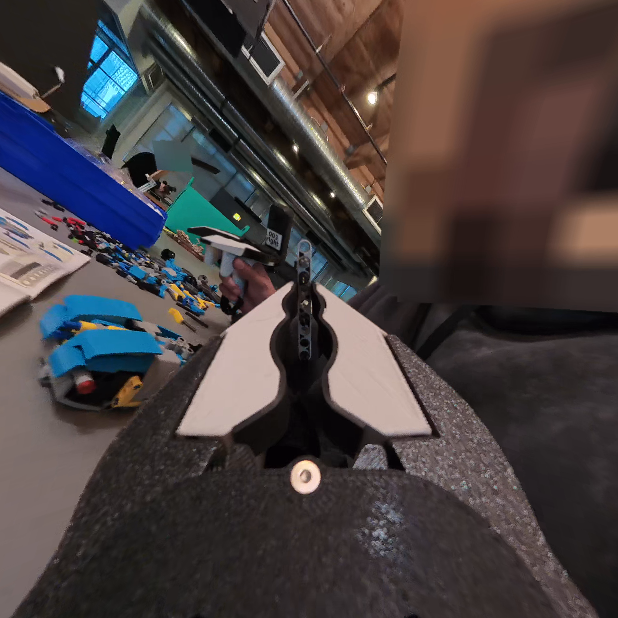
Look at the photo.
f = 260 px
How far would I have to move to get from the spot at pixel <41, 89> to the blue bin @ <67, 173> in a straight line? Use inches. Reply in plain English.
Measured point to point, the spot at pixel <41, 89> and the blue bin @ <67, 173> are 5.1 inches apart.
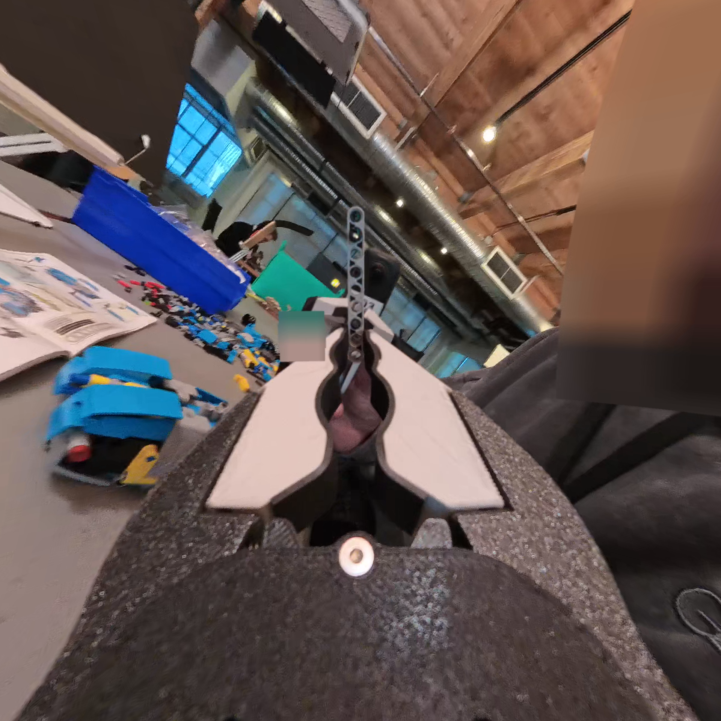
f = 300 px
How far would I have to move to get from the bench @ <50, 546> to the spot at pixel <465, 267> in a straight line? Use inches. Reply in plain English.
Measured point to point, the bench @ <50, 546> and the spot at pixel <465, 267> are 184.0 inches apart.
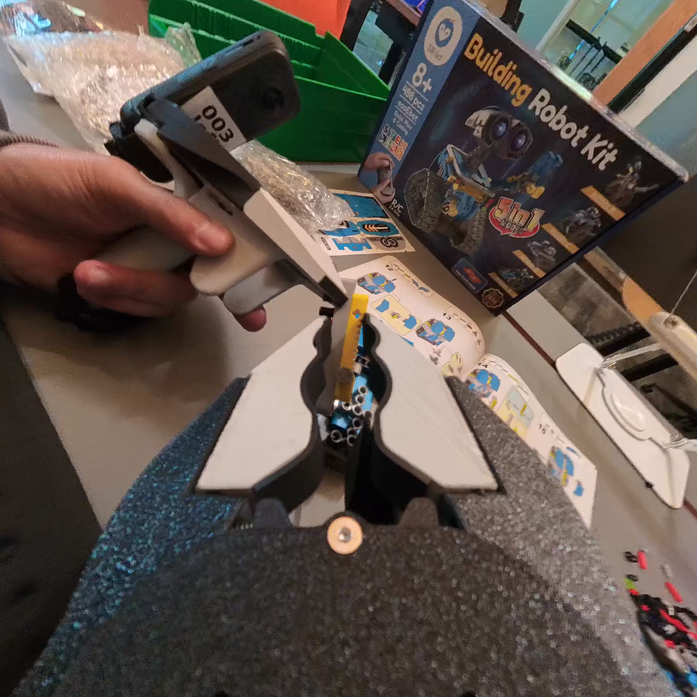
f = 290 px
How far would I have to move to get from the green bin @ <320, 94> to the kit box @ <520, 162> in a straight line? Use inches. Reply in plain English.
Measured point to point, the green bin @ <320, 94> and the kit box @ <520, 162> are 9.9 inches apart.
